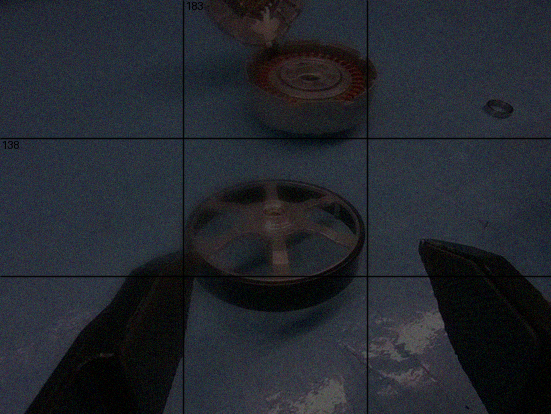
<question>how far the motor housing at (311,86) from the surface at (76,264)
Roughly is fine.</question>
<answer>about 7 inches</answer>
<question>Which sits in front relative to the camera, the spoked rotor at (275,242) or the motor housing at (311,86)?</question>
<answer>the spoked rotor</answer>
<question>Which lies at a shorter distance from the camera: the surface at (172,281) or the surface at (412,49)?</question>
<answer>the surface at (172,281)</answer>
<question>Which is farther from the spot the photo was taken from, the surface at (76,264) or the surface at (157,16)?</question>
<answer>the surface at (157,16)</answer>
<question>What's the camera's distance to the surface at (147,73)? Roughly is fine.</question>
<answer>about 11 inches</answer>
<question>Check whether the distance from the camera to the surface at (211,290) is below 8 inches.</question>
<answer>yes</answer>
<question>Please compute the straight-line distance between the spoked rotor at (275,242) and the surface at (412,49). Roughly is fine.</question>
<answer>about 11 inches</answer>
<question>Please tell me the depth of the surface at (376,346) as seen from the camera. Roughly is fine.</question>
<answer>about 6 inches</answer>
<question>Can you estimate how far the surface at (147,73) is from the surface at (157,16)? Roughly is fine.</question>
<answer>about 4 inches</answer>
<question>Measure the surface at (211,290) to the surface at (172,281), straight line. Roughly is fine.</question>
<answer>about 2 inches</answer>
